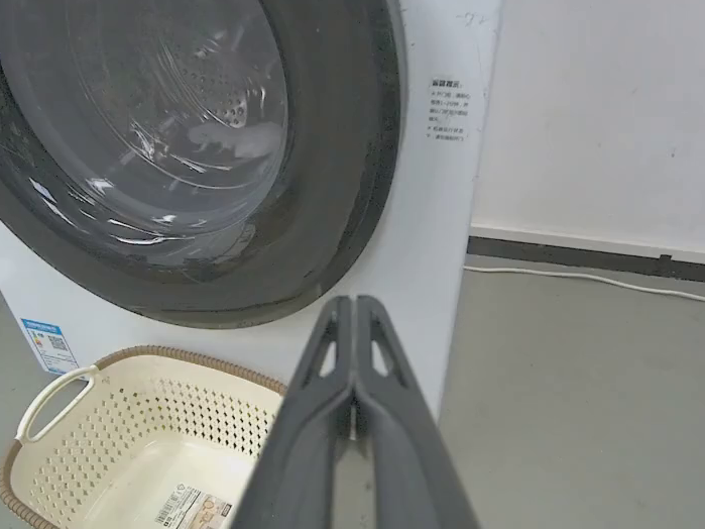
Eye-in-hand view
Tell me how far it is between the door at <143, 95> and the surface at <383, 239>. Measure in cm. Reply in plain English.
distance from the door at <143, 95> to the surface at <383, 239> is roughly 28.0 centimetres
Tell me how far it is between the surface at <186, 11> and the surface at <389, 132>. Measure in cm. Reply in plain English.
distance from the surface at <186, 11> to the surface at <389, 132> is roughly 22.4 centimetres
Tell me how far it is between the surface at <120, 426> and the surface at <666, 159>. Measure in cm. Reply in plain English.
distance from the surface at <120, 426> to the surface at <666, 159> is roughly 96.6 centimetres
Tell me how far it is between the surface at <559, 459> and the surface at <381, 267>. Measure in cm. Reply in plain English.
distance from the surface at <559, 459> to the surface at <381, 267> is roughly 40.5 centimetres
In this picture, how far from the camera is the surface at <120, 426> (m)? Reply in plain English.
Measured from the camera, the surface at <120, 426> is 0.635 metres away.
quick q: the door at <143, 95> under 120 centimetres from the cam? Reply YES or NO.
YES
